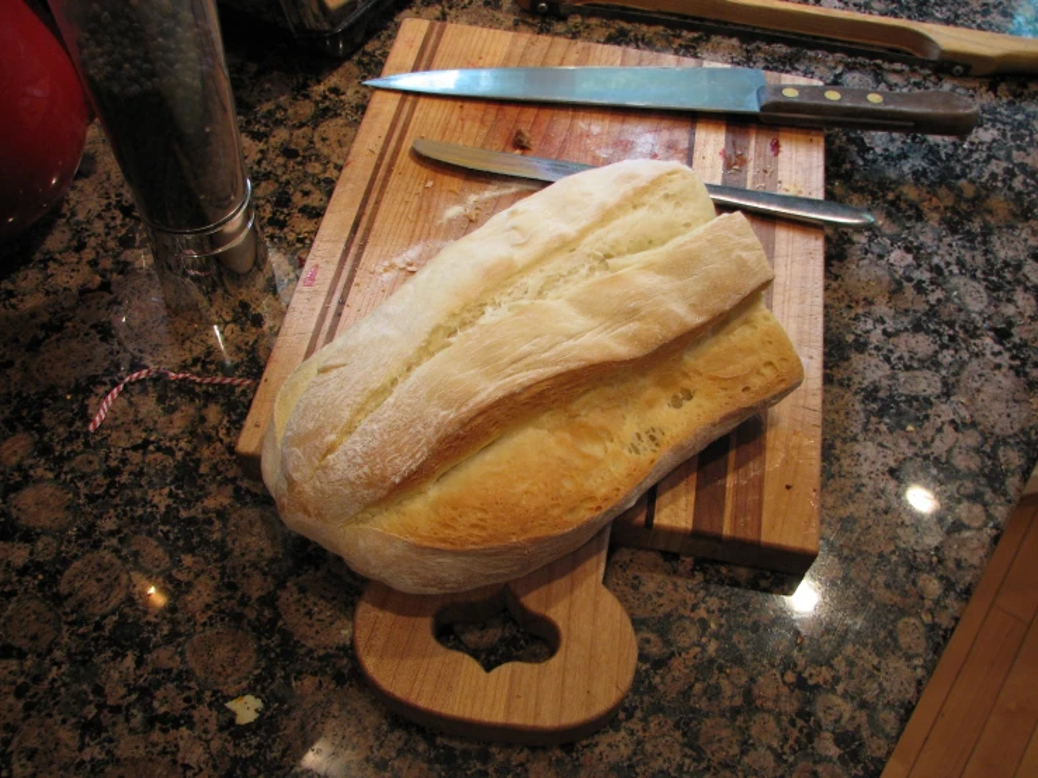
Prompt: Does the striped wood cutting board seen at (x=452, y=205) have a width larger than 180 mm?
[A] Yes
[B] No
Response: [A]

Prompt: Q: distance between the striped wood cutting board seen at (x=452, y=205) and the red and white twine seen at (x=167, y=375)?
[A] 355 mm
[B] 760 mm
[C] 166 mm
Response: [C]

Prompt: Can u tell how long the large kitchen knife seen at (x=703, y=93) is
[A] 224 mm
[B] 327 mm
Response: [B]

